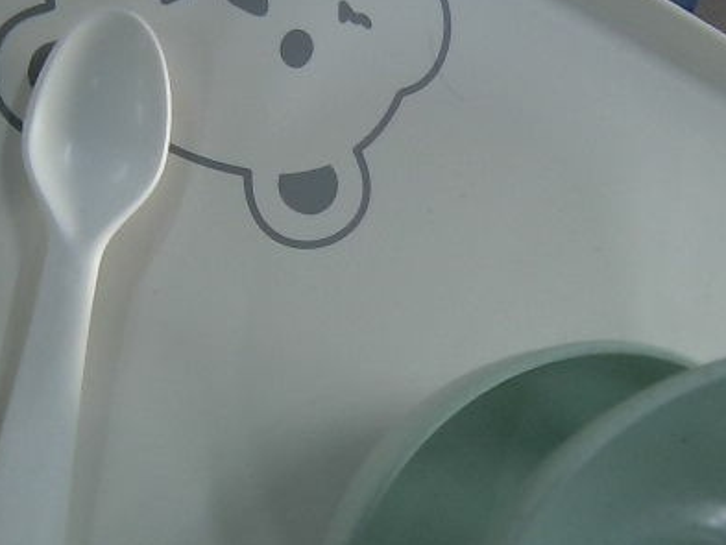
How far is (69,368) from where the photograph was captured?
207 millimetres

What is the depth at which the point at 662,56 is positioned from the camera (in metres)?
0.268

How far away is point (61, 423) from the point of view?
20.8cm

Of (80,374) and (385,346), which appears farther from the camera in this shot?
(385,346)

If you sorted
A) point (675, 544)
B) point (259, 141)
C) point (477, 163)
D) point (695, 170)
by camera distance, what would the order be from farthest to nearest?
point (695, 170) > point (477, 163) > point (259, 141) > point (675, 544)

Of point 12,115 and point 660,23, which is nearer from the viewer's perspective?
point 12,115

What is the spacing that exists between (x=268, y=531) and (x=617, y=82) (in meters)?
0.168

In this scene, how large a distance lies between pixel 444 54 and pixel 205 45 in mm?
68

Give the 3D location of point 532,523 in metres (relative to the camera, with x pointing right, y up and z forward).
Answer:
(0.036, -0.054, 0.183)

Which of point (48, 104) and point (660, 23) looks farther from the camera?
point (660, 23)

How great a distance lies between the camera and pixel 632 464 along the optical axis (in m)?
0.192

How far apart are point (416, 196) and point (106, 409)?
10.0 cm

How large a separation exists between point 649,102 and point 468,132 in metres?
0.063

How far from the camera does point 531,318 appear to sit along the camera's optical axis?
0.835 ft

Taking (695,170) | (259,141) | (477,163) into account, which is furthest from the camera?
(695,170)

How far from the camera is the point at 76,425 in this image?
0.688ft

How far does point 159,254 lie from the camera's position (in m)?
0.220

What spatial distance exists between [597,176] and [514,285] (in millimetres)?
44

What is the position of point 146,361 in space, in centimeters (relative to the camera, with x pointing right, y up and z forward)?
(-5.5, -2.3, 21.9)

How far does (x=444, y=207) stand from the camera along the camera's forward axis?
0.245m

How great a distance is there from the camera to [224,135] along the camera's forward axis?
225mm

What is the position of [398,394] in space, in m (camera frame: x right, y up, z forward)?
(0.010, -0.034, 0.241)
